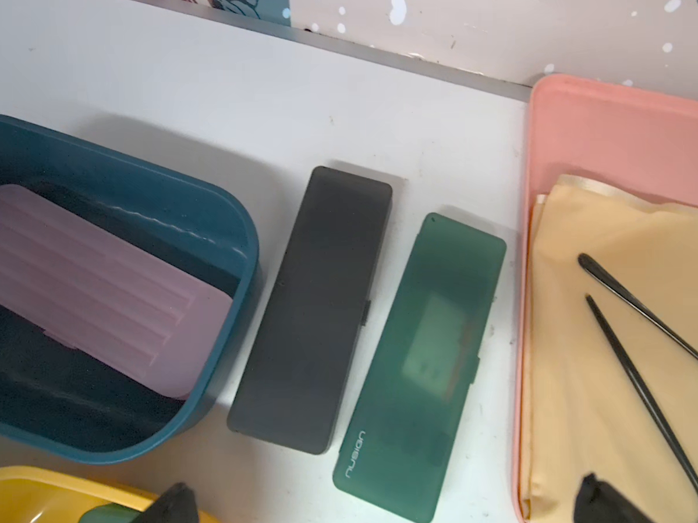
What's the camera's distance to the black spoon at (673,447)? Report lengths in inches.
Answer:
It's about 11.1 inches away.
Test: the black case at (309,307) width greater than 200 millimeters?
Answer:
no
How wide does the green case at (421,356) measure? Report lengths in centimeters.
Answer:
About 7.0 centimeters.
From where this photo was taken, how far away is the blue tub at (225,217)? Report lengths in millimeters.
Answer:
It's roughly 278 millimeters from the lens.
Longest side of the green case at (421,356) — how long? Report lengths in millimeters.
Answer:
Around 195 millimeters long.
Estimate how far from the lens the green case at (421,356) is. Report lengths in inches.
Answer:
The green case at (421,356) sits about 11.0 inches away.
